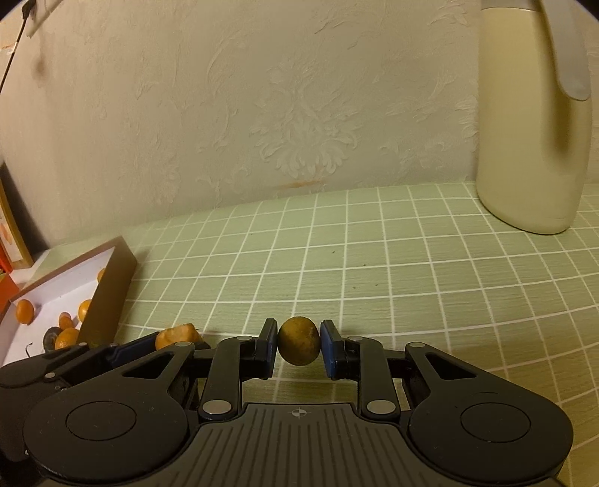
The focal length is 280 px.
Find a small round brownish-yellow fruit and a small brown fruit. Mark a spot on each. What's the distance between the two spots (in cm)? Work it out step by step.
Small round brownish-yellow fruit: pixel (298, 340), depth ~ 12.0 cm
Small brown fruit: pixel (186, 332), depth ~ 16.5 cm
Gap in the image plane ~ 7.3 cm
Depth gap = 16.5 - 12.0 = 4.5 cm
Straight-line distance = sqrt(gap in the image plane**2 + depth gap**2) = sqrt(7.3**2 + 4.5**2) = 8.6 cm
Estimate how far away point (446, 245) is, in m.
0.23
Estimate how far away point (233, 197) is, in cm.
40.9
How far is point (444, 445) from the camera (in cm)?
4.1
